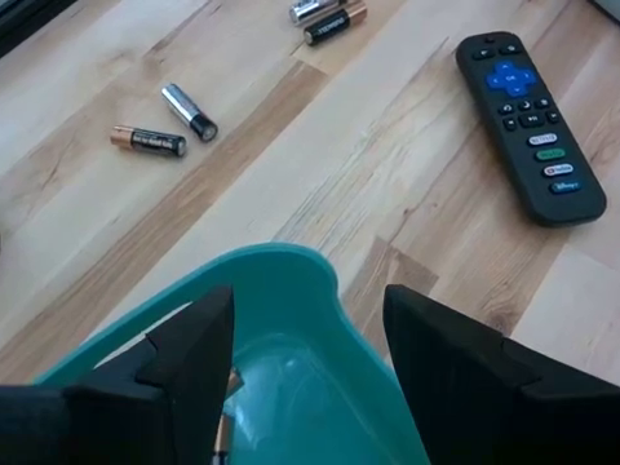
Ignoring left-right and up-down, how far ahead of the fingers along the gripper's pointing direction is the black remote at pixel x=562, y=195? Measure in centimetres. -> 12.0 cm
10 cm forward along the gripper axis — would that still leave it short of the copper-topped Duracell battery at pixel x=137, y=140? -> yep
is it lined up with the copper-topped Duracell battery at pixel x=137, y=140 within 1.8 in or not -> nope
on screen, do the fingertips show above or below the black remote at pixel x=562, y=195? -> below
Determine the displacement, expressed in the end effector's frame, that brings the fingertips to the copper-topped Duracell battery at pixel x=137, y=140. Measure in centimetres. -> left: 9.6 cm, up: 2.2 cm, forward: 17.8 cm
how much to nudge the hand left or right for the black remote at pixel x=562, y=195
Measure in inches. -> right: 5.8 in
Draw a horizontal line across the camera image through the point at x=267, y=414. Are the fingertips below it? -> nope
